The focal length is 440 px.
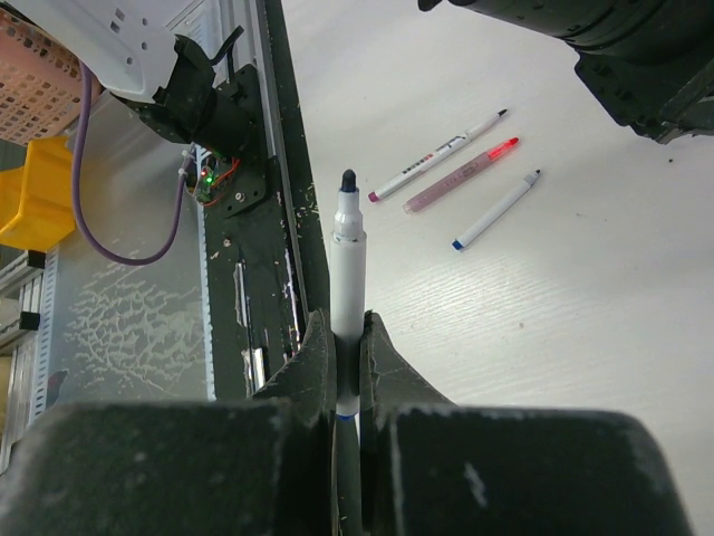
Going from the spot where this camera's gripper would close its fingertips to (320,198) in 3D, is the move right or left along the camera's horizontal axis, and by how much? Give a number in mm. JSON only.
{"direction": "left", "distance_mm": 35}

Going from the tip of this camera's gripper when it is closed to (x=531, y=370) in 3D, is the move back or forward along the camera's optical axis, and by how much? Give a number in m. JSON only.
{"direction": "forward", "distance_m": 0.149}

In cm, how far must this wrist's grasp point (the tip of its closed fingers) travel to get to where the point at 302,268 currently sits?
29.3

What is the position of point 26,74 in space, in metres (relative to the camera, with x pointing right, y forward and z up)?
(-0.524, 0.683, 0.309)

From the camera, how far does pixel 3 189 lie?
2.336ft

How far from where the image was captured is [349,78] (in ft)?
1.495

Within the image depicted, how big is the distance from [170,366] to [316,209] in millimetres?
248

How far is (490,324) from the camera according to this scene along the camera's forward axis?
12.64 inches

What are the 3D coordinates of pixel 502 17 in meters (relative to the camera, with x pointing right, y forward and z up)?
(0.053, 0.158, 0.092)

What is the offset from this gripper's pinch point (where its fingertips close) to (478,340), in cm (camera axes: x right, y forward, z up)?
(9.2, 17.3, -3.5)

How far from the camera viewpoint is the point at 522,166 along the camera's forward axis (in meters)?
0.335

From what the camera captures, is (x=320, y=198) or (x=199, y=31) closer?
(x=320, y=198)

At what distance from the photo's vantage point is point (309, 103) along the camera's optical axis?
47.9 centimetres

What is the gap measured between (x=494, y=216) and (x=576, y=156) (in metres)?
0.071

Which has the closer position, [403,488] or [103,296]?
[403,488]

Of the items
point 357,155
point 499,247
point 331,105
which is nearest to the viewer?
point 499,247

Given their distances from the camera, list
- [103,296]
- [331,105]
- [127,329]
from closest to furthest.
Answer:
[331,105]
[127,329]
[103,296]

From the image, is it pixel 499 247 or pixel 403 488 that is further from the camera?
pixel 499 247

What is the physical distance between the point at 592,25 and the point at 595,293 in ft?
0.599

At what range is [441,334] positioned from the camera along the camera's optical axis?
1.112 ft

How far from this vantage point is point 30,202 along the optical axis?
63.9cm

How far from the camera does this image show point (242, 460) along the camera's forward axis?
1.26 inches

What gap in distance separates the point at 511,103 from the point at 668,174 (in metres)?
0.128

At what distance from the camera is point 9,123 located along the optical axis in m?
0.760

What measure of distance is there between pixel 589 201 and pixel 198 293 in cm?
40.3

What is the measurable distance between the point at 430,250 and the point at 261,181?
216 millimetres

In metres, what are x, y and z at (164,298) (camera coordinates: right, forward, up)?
(-0.235, 0.530, -0.036)
